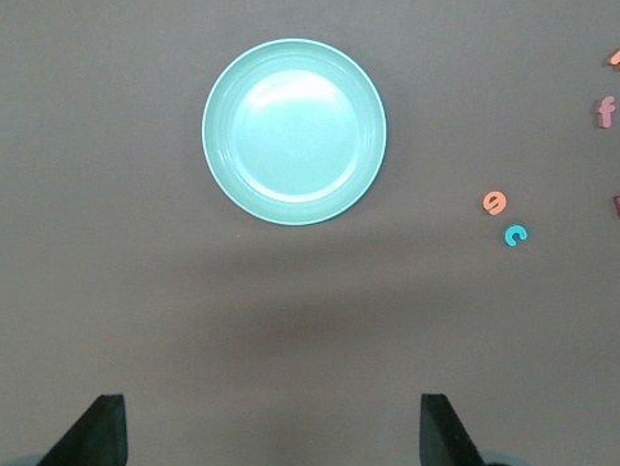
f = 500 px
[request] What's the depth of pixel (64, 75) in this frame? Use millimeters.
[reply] 543 millimeters
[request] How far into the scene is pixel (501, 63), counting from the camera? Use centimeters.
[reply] 53.6 centimeters
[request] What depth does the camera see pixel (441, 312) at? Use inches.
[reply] 23.4 inches
